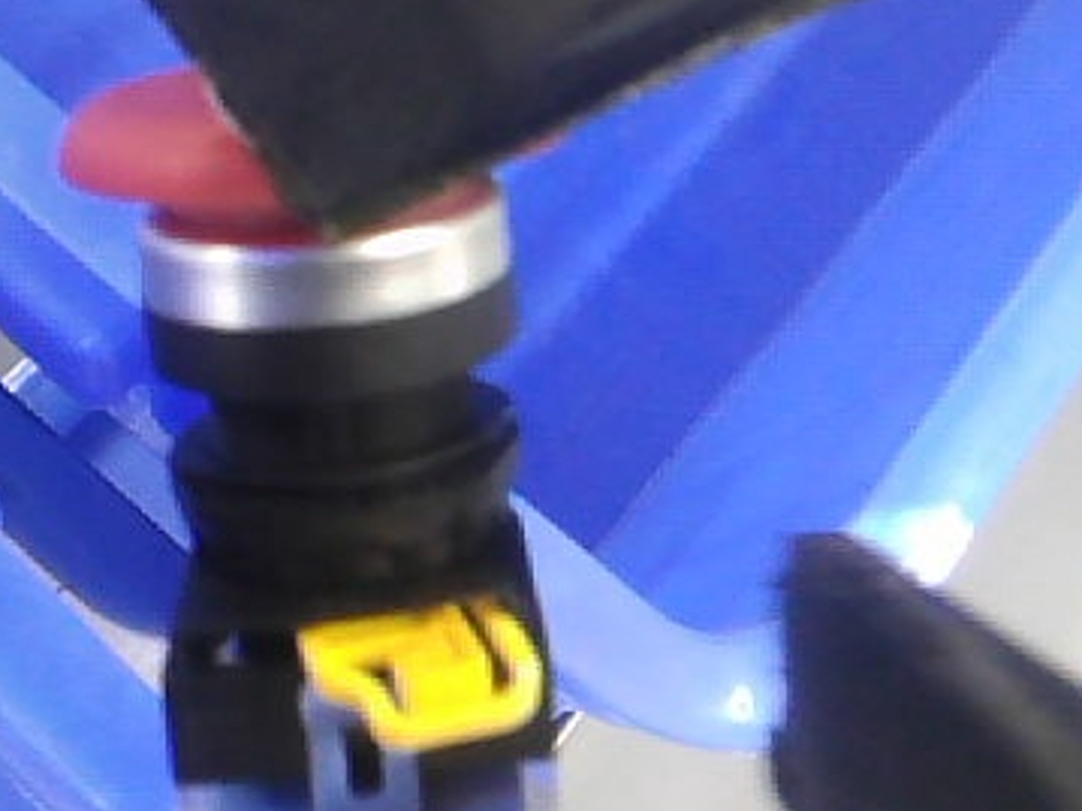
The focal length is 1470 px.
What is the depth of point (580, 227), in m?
0.403
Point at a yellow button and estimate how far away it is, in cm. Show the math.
Position in the image: (450, 673)
Edges: (321, 694), (542, 661)
Size in the image = √((542 - 321)² + (694 - 661)²) = 223 px
Physical size ≈ 1.6 cm
Depth = focal length · physical size / size in the image = 1470 · 1.6 / 223 = 10.5 cm
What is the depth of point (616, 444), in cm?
38.1
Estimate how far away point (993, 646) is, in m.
0.089
